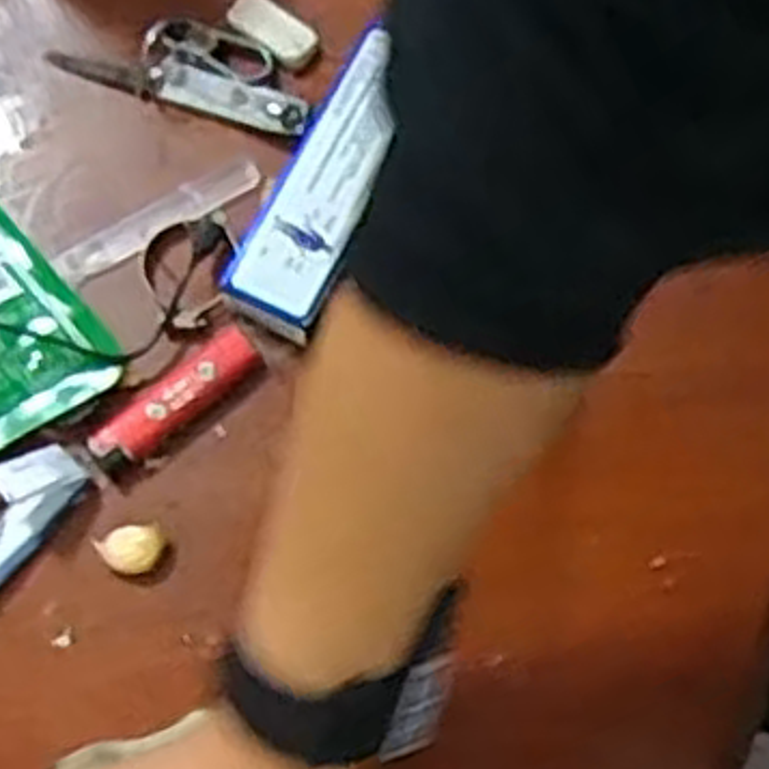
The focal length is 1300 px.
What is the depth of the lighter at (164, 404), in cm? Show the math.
Edge pixels: (99, 463), (252, 336)
Physical size parallel to the image plane ~ 8.4 cm
Apparent size = sqrt((252 - 99)**2 + (463 - 336)**2) = 199 px
Depth = focal length * physical size / apparent size = 1300 * 8.4 / 199 = 54.9 cm
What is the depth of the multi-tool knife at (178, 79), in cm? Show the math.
Edge pixels: (45, 51), (304, 130)
Physical size parallel to the image plane ~ 12.1 cm
Apparent size = sqrt((304 - 45)**2 + (130 - 51)**2) = 271 px
Depth = focal length * physical size / apparent size = 1300 * 12.1 / 271 = 58.0 cm
